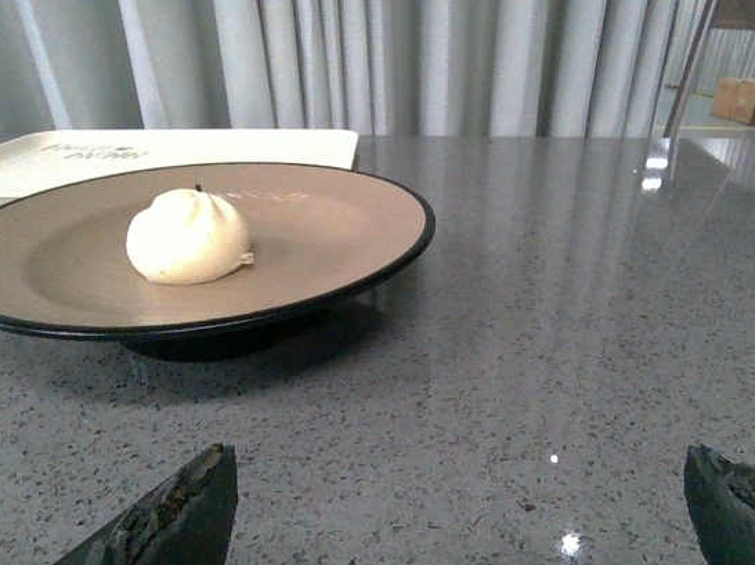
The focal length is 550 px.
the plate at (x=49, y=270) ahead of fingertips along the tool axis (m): 0.169
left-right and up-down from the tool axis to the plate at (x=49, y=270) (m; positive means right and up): [-0.180, -0.034]
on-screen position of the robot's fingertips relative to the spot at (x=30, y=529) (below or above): above
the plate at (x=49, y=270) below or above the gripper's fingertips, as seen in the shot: above
